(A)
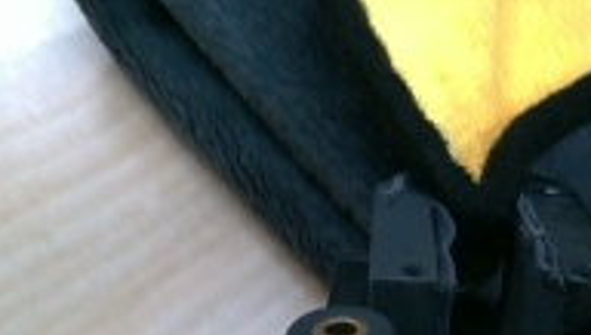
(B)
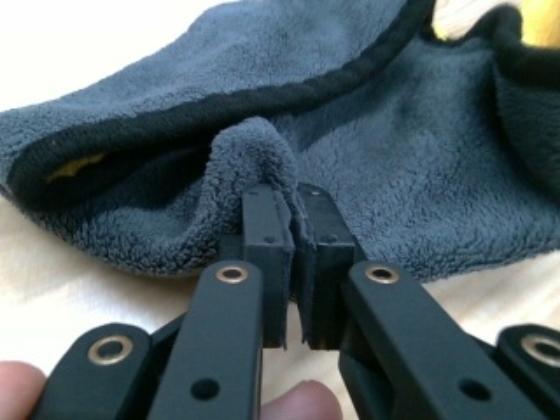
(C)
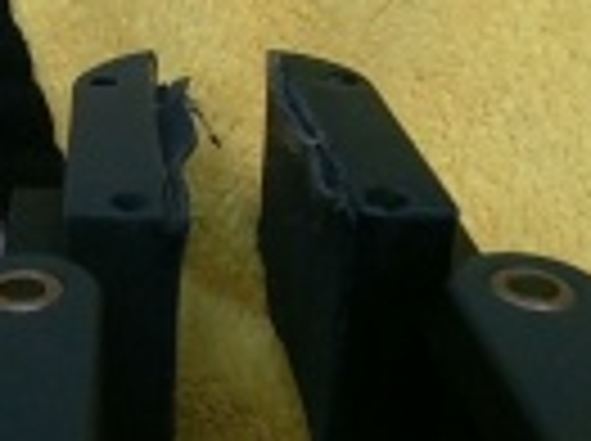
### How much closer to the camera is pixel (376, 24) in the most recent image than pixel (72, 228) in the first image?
2.0 cm

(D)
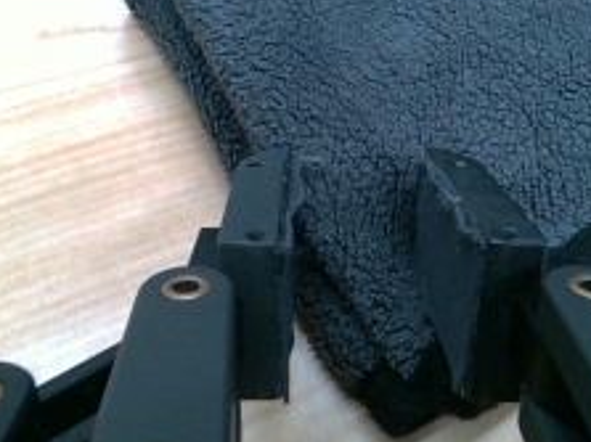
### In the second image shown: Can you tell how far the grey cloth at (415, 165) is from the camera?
13.2 cm

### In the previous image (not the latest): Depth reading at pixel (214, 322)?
9.5 cm

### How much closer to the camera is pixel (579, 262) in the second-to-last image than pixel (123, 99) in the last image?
3.2 cm

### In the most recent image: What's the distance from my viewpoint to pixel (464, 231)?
7.7 cm

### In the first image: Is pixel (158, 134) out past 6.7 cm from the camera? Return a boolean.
true

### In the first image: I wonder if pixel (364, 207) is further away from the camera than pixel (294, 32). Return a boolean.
false

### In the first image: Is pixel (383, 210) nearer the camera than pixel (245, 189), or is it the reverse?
pixel (383, 210)

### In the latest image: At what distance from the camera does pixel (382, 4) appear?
11.5 cm

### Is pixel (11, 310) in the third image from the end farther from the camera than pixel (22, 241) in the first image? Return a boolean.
false

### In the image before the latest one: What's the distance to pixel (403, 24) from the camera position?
11.5 cm

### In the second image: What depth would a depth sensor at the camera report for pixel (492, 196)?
11.9 cm

